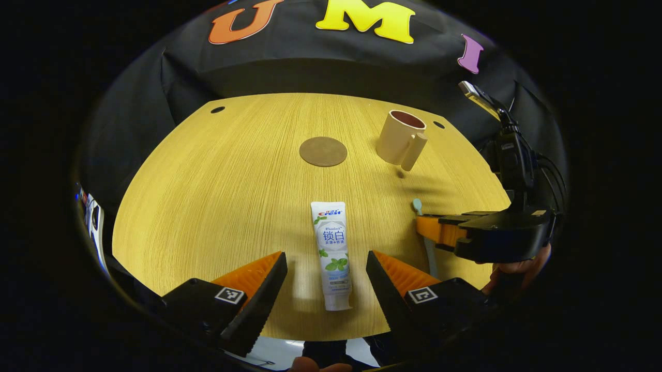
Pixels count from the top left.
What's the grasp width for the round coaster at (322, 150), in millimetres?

Approximately 91 millimetres.

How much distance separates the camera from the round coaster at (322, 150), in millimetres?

Approximately 305 millimetres.

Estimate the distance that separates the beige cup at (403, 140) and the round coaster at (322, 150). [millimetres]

Approximately 150 millimetres.

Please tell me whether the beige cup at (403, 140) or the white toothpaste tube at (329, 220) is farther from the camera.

The beige cup.

